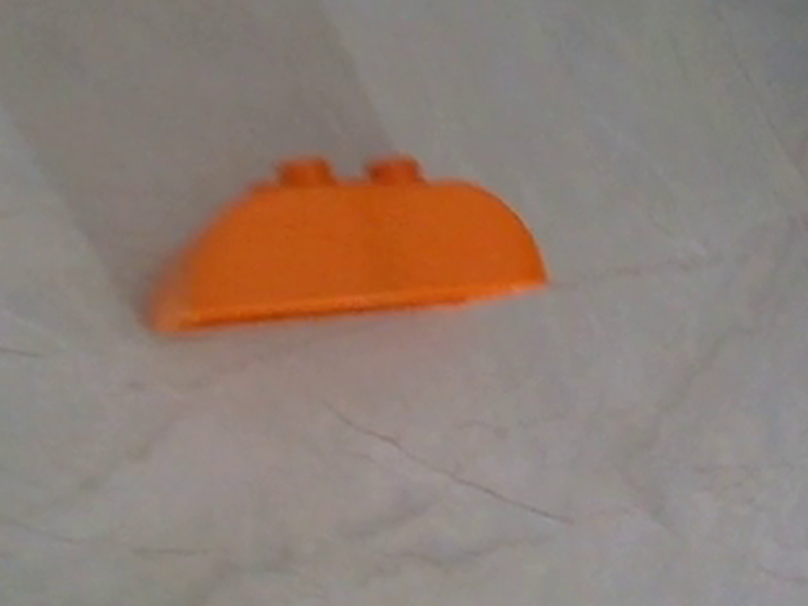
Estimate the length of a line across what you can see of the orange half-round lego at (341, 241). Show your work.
True size ~ 2.2 cm
Opposite edges: (335, 175), (348, 311)
Size in pixels = sqrt((348 - 335)**2 + (311 - 175)**2) = 137 px
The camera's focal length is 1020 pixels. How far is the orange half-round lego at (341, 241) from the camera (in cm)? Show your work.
Depth = focal length * true size / size in pixels = 1020 * 2.2 / 137 = 16.4 cm
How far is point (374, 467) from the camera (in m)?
0.198
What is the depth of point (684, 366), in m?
0.237
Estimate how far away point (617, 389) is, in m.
0.227
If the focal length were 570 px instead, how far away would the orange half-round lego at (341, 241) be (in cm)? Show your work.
Depth = focal length * true size / size in pixels = 570 * 2.2 / 137 = 9.2 cm
